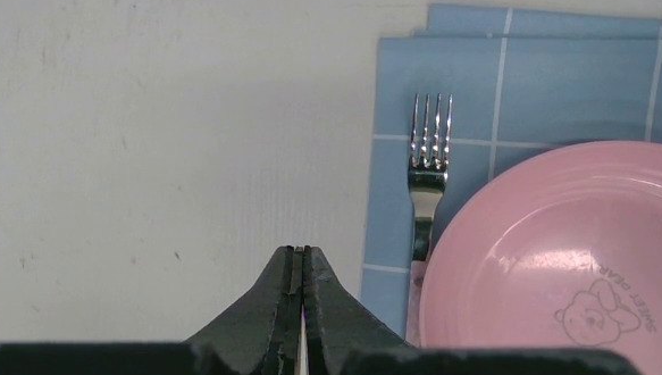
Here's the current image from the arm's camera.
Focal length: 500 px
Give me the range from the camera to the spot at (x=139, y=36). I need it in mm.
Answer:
353 mm from the camera.
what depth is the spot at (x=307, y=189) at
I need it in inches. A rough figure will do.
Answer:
Around 13 in.
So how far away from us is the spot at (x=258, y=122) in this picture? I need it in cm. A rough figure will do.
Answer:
It's roughly 33 cm from the lens.
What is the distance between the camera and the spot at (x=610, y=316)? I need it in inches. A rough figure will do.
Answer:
Roughly 11 in from the viewpoint.
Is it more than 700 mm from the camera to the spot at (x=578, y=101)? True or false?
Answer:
false
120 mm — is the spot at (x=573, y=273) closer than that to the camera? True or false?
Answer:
false
